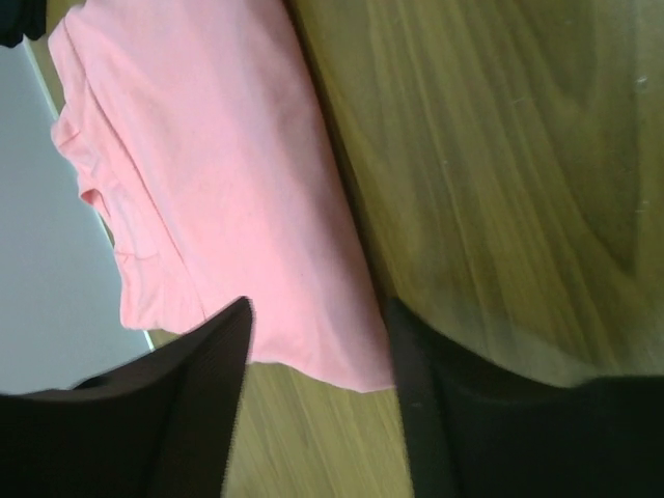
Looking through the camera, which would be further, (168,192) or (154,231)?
(154,231)

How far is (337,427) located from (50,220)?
45.7 cm

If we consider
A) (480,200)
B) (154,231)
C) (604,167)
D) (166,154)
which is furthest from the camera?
(154,231)

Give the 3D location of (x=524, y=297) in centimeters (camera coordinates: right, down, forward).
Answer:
(5.9, 1.3, 12.6)

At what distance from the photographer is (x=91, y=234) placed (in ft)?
1.701

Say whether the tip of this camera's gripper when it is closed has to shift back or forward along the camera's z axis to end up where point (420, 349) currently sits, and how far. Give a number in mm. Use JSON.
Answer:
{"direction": "back", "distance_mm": 56}

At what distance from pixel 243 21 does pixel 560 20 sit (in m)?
0.119

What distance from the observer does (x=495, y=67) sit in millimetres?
110

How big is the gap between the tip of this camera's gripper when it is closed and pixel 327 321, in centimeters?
3.4

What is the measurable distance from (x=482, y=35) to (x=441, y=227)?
0.193 ft

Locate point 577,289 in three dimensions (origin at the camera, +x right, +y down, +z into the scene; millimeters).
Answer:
(69, 10, 114)

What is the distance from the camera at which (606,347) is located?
4.47 inches

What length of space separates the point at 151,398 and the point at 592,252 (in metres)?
0.110

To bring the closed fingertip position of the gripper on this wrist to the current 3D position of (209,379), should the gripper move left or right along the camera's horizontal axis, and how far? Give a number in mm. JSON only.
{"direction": "left", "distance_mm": 21}

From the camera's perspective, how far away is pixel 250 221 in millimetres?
209

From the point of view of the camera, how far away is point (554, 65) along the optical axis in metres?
0.100

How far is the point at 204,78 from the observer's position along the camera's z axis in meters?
0.197

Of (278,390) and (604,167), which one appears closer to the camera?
(604,167)

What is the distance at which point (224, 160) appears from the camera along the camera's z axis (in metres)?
0.210

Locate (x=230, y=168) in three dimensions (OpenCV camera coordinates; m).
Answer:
(-0.053, -0.044, 0.208)

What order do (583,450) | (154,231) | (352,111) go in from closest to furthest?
(583,450) < (352,111) < (154,231)

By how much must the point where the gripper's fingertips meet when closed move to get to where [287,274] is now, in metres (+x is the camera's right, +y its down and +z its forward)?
(-0.017, -0.007, 0.045)

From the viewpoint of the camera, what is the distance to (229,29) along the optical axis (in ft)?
0.553

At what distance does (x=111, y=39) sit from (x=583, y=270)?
27.5 cm

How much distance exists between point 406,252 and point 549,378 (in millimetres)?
64

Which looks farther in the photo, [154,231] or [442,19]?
[154,231]

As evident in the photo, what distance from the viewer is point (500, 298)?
13.3cm
